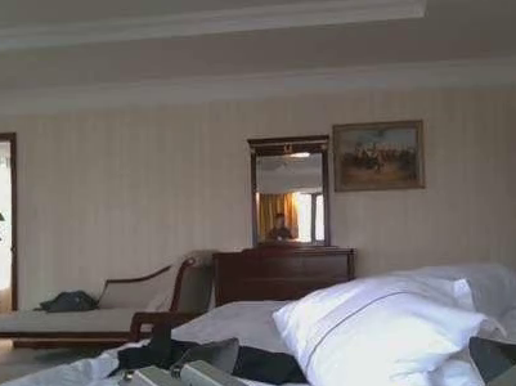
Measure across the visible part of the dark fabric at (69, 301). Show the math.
True span ≈ 43.4 cm
Edge pixels: (44, 301), (97, 301)
Span in pixels = 97 - 44 = 53 px
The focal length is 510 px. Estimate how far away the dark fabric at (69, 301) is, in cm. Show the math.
Distance = focal length · true span / span in pixels = 510 · 43.4 / 53 = 417.6 cm
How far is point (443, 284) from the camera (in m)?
1.189
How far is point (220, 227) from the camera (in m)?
4.430
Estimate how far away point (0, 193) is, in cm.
488.3
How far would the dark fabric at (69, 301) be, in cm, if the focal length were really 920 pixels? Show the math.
Distance = focal length · true span / span in pixels = 920 · 43.4 / 53 = 753.4 cm
